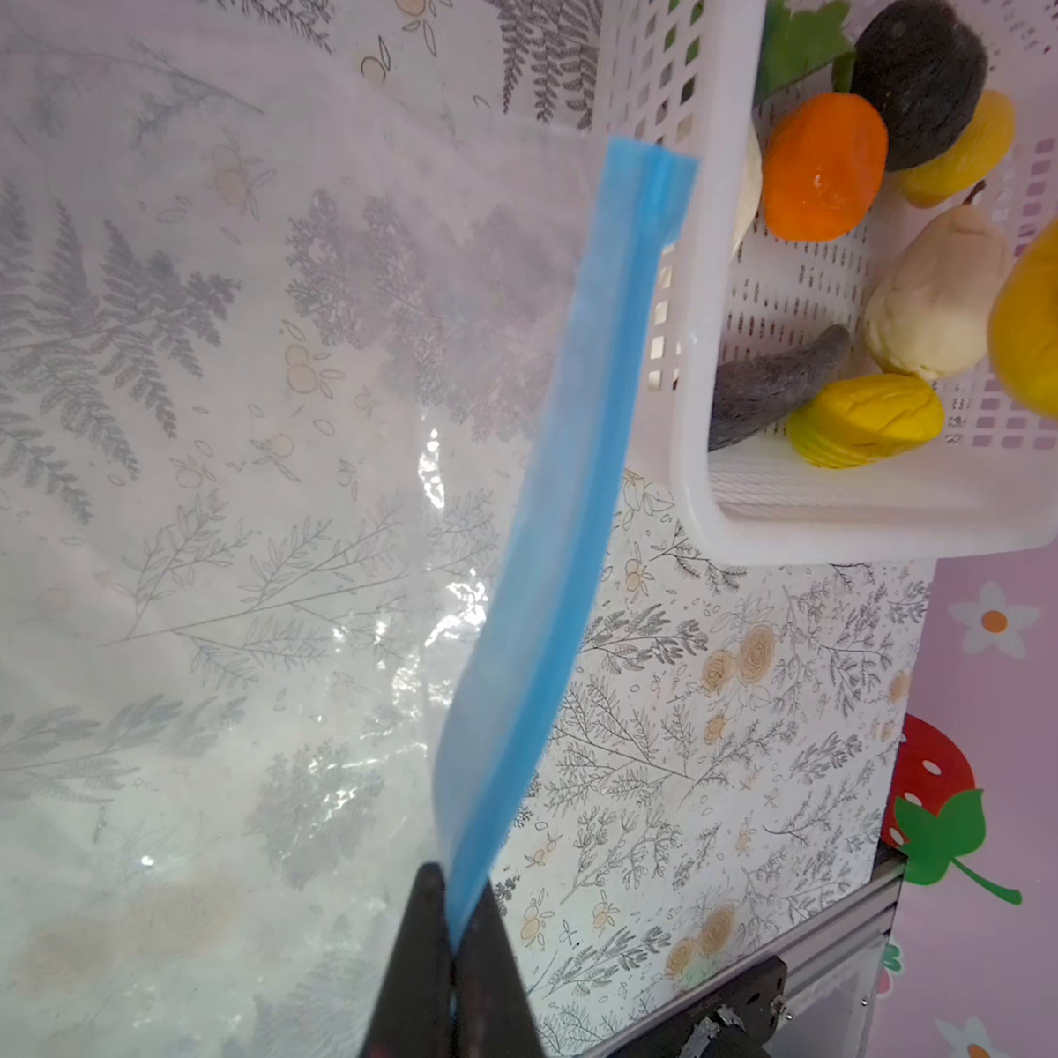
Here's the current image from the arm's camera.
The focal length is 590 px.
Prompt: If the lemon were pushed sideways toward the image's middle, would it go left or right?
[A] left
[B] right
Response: A

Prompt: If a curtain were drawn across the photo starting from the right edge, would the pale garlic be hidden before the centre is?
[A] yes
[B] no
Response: A

